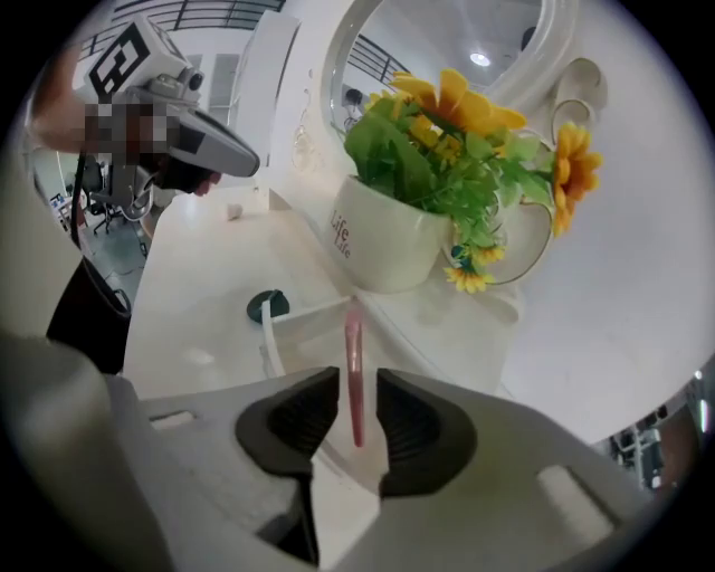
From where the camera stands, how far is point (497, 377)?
0.383ft

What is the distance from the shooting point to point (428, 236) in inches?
4.78

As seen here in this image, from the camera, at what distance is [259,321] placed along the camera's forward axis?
18.7cm

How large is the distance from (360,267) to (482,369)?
0.14 metres

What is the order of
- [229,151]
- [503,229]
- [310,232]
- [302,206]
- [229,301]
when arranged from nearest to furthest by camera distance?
[229,151] < [503,229] < [229,301] < [302,206] < [310,232]

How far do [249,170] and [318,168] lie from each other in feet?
1.06

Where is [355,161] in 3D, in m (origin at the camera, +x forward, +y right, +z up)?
(0.117, -0.003, 0.101)

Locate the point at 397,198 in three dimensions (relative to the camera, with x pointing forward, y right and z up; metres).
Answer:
(0.116, 0.028, 0.066)

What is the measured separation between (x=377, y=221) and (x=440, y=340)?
108mm

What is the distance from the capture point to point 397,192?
0.12 metres

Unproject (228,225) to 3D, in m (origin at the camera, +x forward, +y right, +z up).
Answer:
(0.322, -0.307, 0.143)

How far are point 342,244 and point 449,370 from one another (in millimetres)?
135

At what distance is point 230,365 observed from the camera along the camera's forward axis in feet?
0.48

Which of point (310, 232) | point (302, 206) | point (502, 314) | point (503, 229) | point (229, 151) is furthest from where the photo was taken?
point (310, 232)

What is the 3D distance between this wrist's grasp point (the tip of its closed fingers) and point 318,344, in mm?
95

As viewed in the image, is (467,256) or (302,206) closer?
(467,256)

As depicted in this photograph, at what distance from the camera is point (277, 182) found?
0.34m

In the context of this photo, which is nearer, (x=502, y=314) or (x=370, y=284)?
(x=370, y=284)

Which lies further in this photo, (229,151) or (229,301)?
(229,301)

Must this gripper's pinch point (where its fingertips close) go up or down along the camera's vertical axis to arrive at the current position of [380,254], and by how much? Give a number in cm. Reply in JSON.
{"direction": "up", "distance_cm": 7.7}

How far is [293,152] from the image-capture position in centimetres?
42.9

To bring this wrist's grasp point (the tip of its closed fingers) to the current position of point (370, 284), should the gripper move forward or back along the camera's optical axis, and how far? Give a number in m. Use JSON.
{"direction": "forward", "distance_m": 0.034}

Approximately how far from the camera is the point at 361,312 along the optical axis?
180 mm

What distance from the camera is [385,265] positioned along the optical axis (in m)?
0.13

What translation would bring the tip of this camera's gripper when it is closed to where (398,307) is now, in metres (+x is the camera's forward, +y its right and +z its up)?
(0.037, 0.040, 0.034)

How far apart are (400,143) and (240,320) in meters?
0.24

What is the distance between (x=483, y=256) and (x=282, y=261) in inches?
11.42
